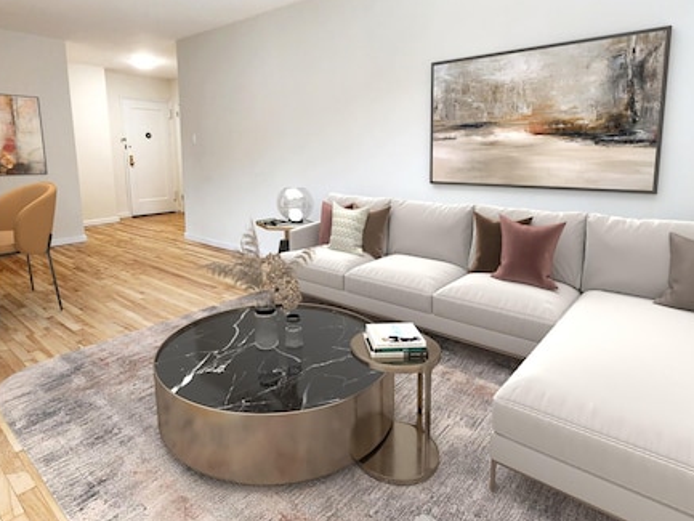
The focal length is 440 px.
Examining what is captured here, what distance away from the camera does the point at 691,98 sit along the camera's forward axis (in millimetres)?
2529

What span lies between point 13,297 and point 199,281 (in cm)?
157

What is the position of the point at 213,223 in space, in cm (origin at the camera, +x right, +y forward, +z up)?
(-176, 567, 50)

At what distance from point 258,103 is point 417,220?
246 centimetres

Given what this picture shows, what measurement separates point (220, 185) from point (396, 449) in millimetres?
4280

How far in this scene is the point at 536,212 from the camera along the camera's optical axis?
291cm

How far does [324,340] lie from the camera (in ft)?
7.07

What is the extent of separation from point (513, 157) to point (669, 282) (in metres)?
1.24

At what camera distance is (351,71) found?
3859mm

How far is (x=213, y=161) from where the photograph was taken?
213 inches

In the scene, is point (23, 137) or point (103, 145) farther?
point (103, 145)

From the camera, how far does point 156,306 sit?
355 cm

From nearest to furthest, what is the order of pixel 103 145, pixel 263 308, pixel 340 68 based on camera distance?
1. pixel 263 308
2. pixel 340 68
3. pixel 103 145

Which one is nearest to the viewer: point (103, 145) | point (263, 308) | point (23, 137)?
point (263, 308)

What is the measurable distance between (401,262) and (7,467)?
7.83ft

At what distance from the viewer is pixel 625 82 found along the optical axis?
2661 millimetres

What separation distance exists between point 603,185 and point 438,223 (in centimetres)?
105

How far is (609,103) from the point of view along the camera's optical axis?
273 centimetres

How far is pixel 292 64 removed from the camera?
4.28 meters

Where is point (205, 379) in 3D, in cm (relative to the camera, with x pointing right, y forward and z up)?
(-58, 182, -48)

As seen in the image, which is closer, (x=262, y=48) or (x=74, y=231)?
(x=262, y=48)

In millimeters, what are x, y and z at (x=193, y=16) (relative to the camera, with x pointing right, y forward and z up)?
(-1654, 4416, 2612)

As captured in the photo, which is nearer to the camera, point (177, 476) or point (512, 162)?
point (177, 476)
